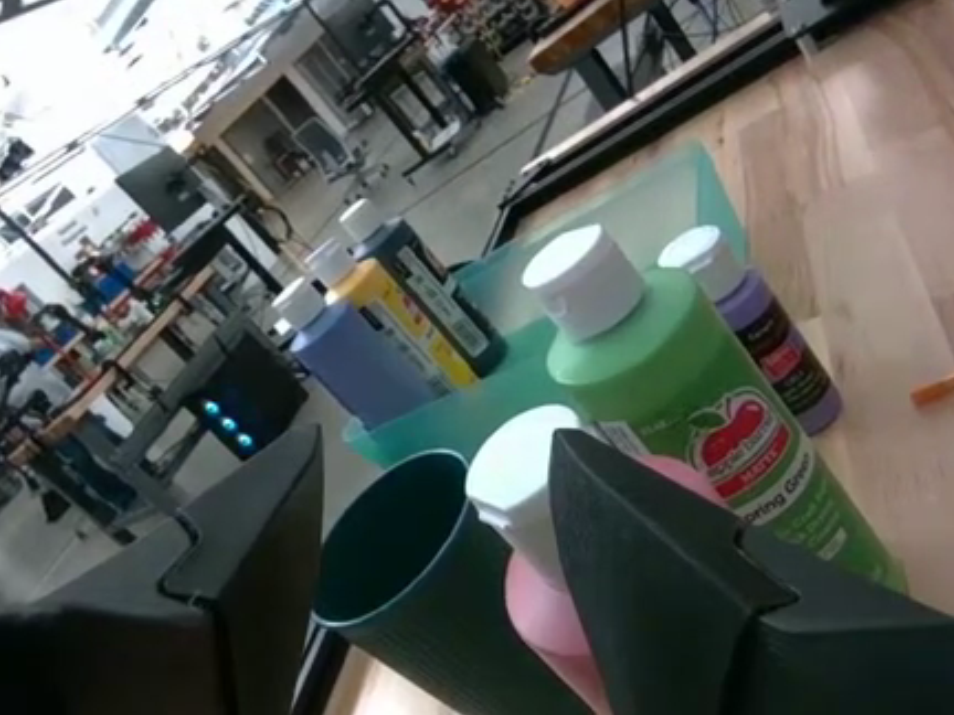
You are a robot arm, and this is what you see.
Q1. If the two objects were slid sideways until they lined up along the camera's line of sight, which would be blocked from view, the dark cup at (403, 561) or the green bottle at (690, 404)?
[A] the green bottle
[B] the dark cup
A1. [B] the dark cup

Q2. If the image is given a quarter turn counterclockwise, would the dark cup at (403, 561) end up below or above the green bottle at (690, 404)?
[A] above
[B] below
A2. [B] below

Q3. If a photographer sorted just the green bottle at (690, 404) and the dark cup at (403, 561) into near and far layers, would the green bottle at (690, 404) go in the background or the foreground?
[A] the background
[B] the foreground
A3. [B] the foreground

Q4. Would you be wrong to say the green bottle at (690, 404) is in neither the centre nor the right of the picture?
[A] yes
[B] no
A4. [A] yes

